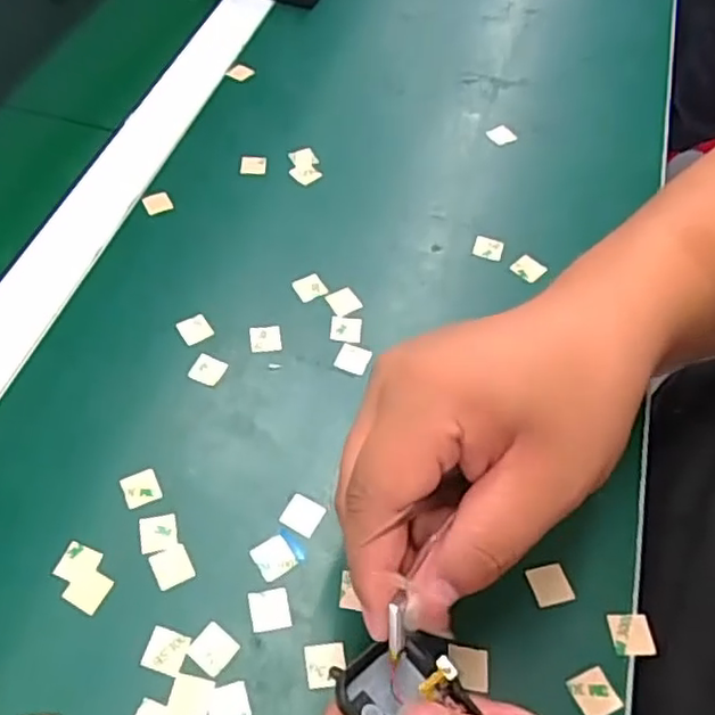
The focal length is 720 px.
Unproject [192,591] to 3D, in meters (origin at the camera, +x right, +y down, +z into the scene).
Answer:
(-0.068, 0.096, 0.292)

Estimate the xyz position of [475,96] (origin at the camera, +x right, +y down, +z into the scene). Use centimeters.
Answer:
(8.0, -18.2, 50.4)

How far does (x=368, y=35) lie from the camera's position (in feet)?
1.743

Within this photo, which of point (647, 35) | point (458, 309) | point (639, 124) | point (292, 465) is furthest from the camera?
point (647, 35)

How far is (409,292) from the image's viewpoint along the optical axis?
0.397 m

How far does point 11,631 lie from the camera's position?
10.78 inches

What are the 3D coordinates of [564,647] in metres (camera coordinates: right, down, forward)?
(0.080, 0.114, 0.297)

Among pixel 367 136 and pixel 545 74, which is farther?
pixel 545 74

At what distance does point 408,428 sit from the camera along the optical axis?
0.225 meters

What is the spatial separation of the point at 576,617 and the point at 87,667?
0.196 m

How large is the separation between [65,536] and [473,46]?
0.441 meters

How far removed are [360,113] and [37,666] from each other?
0.381 metres

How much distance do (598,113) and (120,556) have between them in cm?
41.1

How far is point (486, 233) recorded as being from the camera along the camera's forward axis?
42.8cm

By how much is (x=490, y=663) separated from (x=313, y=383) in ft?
0.478

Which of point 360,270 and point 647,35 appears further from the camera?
point 647,35

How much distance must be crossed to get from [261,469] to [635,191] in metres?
0.285

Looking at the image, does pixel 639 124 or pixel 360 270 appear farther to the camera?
pixel 639 124

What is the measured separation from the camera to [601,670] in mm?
292

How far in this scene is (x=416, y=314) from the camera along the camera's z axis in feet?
1.275

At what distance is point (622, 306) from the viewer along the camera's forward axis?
0.887 feet

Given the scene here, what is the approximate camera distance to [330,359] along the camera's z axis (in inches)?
14.39

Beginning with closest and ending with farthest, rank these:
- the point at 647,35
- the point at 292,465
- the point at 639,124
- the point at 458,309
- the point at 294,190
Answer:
the point at 292,465
the point at 458,309
the point at 294,190
the point at 639,124
the point at 647,35
